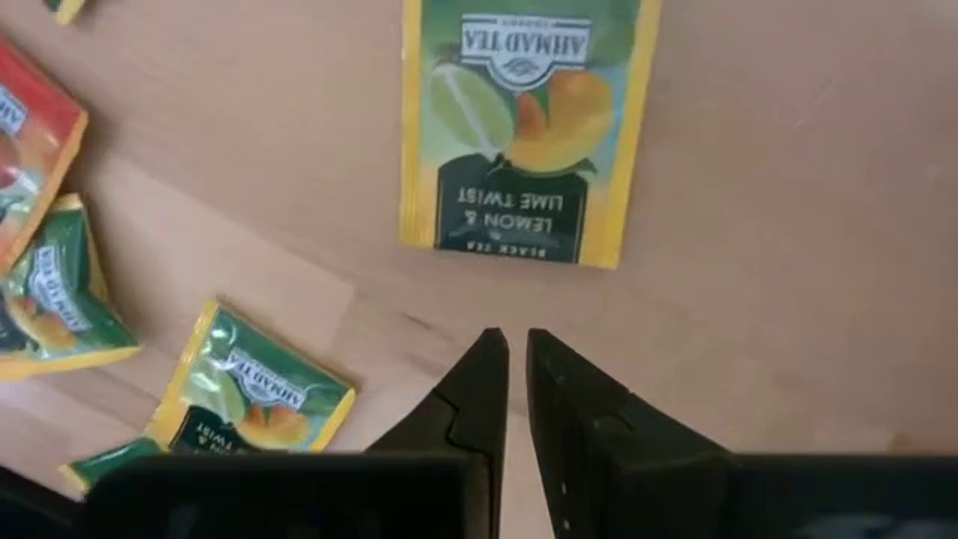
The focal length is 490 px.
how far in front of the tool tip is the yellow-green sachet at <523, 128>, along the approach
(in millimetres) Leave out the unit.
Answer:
46
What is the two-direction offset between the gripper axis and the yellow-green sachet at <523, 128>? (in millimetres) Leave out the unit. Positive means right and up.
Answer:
[3, 44]
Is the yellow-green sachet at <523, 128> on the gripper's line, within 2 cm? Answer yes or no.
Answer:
No
